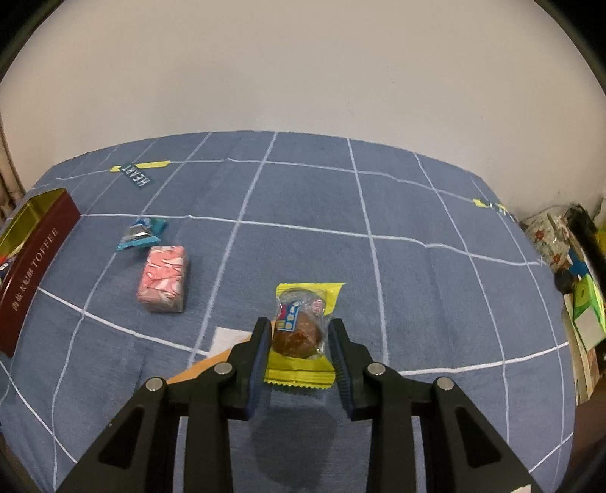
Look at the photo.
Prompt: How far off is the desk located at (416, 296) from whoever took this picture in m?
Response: 0.175 m.

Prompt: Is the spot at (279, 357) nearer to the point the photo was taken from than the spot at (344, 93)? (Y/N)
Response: Y.

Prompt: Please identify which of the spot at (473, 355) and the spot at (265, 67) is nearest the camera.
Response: The spot at (473, 355).

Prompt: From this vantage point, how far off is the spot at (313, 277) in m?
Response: 0.182 m.

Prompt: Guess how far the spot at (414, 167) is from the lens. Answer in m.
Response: 0.327 m.

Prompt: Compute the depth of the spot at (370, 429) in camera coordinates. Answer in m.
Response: 0.111 m.

